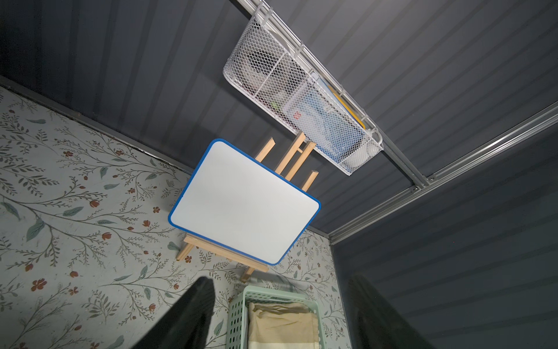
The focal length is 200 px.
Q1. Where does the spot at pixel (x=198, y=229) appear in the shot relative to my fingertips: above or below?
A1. The spot at pixel (x=198, y=229) appears above the fingertips in the shot.

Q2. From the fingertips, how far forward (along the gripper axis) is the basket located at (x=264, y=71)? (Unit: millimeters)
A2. I'd say 346 mm.

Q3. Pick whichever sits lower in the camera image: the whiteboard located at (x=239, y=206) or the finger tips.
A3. The finger tips are lower in the camera image.

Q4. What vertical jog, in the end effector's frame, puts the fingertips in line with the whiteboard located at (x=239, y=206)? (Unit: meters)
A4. Shift 0.173 m down.

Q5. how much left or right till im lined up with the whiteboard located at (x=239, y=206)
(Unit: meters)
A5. Looks like 0.089 m to the left.

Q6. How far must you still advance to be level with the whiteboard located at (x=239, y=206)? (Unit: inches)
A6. That'd be 11.9 in.

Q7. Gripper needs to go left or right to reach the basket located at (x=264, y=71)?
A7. Left, no doubt.

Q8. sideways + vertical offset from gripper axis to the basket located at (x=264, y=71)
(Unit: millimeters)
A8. Go 26 mm to the left and 83 mm up.

